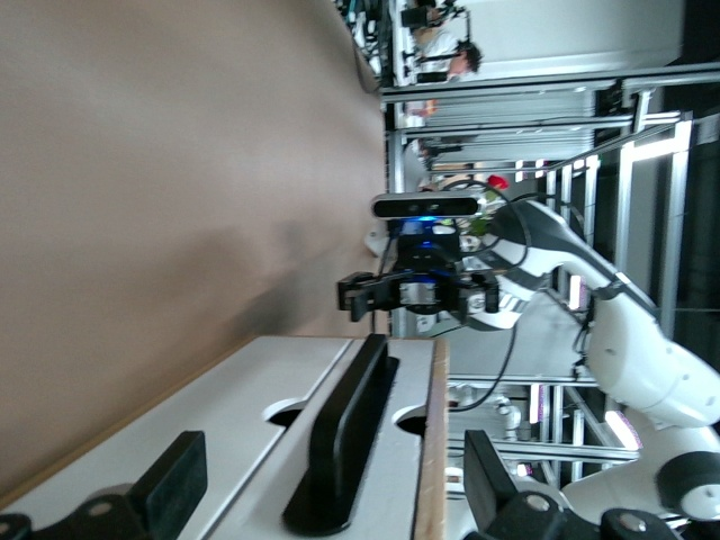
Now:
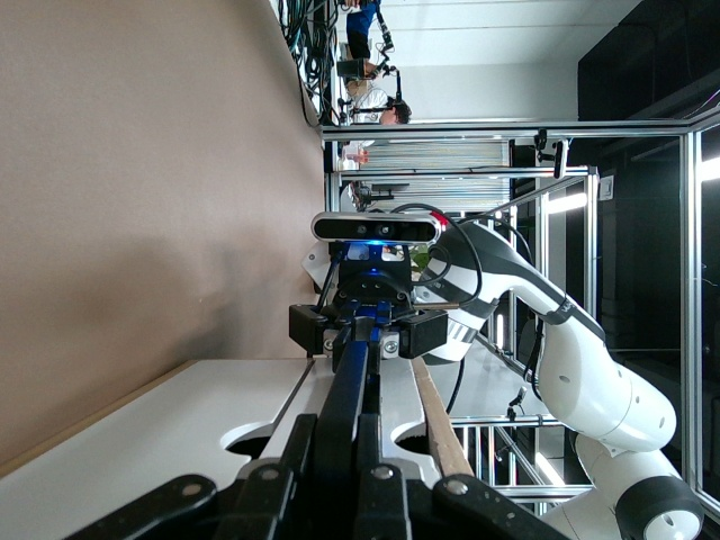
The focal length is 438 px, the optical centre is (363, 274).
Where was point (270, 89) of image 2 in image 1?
[325, 66]
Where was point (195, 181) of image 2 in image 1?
[253, 175]
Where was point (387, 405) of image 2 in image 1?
[398, 389]
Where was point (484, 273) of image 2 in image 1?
[532, 249]
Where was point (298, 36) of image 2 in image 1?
[353, 4]
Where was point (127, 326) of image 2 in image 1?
[201, 310]
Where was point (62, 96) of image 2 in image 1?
[141, 133]
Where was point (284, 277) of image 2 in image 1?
[342, 246]
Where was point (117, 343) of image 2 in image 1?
[193, 324]
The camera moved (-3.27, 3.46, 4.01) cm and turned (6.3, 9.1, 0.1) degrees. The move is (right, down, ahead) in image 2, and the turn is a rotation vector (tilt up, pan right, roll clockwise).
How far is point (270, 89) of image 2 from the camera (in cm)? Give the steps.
Match in image 1: (325, 66)
Lens distortion: small
With the camera's turn undone = (325, 66) rotated by (-6.3, -9.1, -0.1) degrees = (256, 118)
Shift in y = 118 − 89 = 29 px
Pixels from centre = 118 − 274 = -156 px
Depth = (focal length × move down − pixels from centre × move ahead) ÷ shift = (438 × 3.46 − (-156) × 4.01) ÷ 29 = (1515.48 − (-625.56)) ÷ 29 = 2141.04 ÷ 29 = 73.8 cm
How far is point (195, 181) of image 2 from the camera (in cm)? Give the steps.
Match in image 1: (253, 175)
Lens distortion: small
With the camera's turn undone = (253, 175) rotated by (-6.3, -9.1, -0.1) degrees = (178, 221)
Shift in y = 221 − 181 = 40 px
Pixels from centre = 221 − 274 = -53 px
Depth = (focal length × move down − pixels from centre × move ahead) ÷ shift = (438 × 3.46 − (-53) × 4.01) ÷ 40 = (1515.48 − (-212.53)) ÷ 40 = 1728.01 ÷ 40 = 43.2 cm
